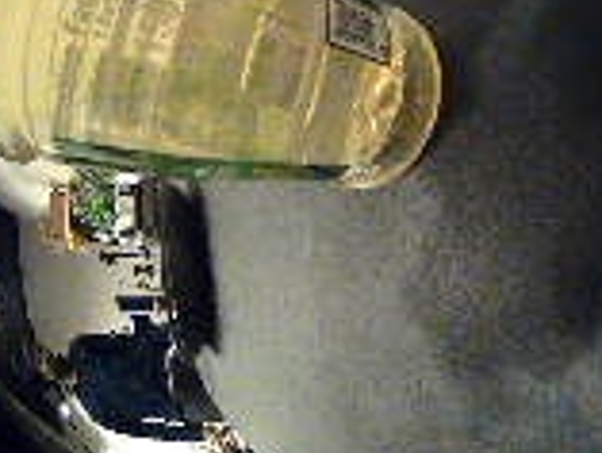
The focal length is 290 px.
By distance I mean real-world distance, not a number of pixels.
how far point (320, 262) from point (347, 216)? About 3.6 centimetres
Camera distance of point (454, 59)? About 8.0 centimetres
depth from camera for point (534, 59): About 5.6 centimetres
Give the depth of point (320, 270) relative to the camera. About 17.0 centimetres
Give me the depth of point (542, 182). About 6.4 centimetres
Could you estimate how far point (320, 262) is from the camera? About 16.9 centimetres
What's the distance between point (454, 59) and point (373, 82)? About 3.8 centimetres
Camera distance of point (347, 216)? About 14.5 centimetres
